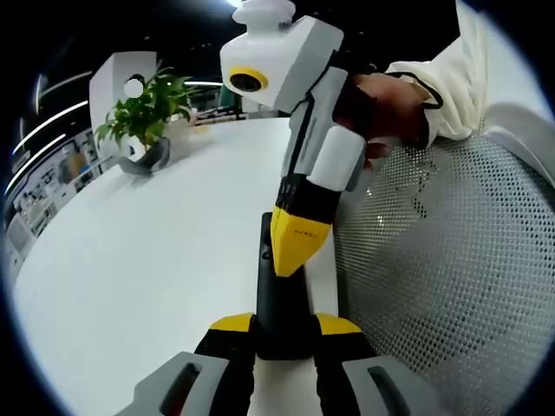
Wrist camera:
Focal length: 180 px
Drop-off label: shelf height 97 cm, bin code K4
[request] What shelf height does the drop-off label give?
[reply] The label gives a shelf height of 97 cm.
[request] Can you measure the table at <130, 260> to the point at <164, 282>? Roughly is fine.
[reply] approximately 75 millimeters
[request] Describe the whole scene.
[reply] Two grippers with yellow and black tips meet at a long black object near a white table, and a hand in a pale sleeve is at the upper right. A leafy green plant in a pot stands on the left side of the table. A grey mesh surface fills much of the right side, and the room behind is dark with bright lights.
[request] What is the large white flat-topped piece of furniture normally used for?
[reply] Putting things on
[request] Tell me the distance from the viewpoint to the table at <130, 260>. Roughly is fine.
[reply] approximately 161 millimeters
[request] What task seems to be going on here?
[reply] Someone seems to be handling a long black object with two grippers.
